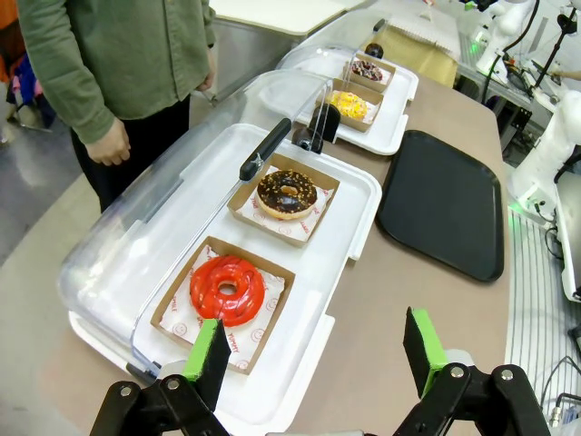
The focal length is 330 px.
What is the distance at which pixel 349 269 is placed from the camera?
482 millimetres

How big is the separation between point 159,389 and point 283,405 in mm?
291

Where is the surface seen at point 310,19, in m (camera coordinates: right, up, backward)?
(0.080, 0.790, -1.109)

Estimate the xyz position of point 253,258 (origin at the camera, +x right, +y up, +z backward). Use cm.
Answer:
(-4.9, -4.7, -43.4)

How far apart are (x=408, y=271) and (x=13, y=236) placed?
1.73 meters

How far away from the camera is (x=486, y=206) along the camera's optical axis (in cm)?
61.6

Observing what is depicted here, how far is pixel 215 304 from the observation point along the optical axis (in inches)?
15.07

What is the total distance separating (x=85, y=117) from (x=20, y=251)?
1.19 metres

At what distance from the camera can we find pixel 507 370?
8.4 cm

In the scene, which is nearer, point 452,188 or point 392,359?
point 392,359

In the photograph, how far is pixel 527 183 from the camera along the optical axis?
2.681ft

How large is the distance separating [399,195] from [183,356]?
0.46 m

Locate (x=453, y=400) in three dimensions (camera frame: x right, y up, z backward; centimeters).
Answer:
(4.6, -5.0, -7.5)

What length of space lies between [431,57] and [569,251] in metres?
1.08

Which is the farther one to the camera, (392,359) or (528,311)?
(528,311)

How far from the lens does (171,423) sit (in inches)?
3.54

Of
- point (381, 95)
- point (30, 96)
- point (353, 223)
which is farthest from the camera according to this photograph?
point (30, 96)

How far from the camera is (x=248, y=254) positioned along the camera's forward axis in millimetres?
434

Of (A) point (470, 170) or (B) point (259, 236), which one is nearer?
(B) point (259, 236)

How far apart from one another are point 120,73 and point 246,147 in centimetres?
40.1

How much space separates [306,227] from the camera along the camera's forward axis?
504mm

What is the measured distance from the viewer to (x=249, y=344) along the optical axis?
0.39 metres

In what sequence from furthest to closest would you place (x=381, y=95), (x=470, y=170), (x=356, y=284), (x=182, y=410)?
(x=381, y=95)
(x=470, y=170)
(x=356, y=284)
(x=182, y=410)
